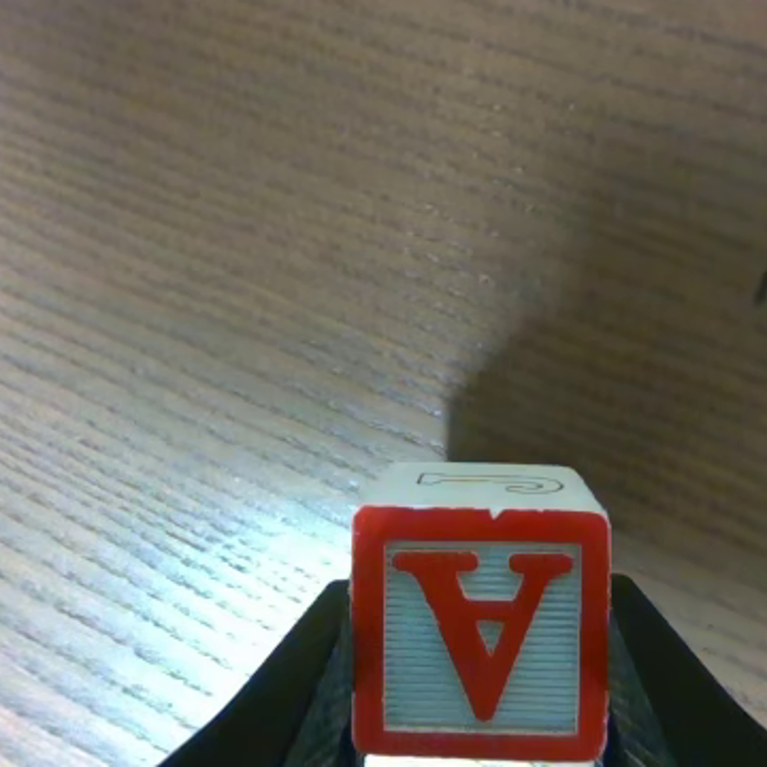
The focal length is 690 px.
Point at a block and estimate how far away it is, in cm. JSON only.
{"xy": [482, 550], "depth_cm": 7.8}
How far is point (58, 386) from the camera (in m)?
0.137
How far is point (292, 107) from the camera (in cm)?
12.6
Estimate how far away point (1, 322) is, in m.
0.139
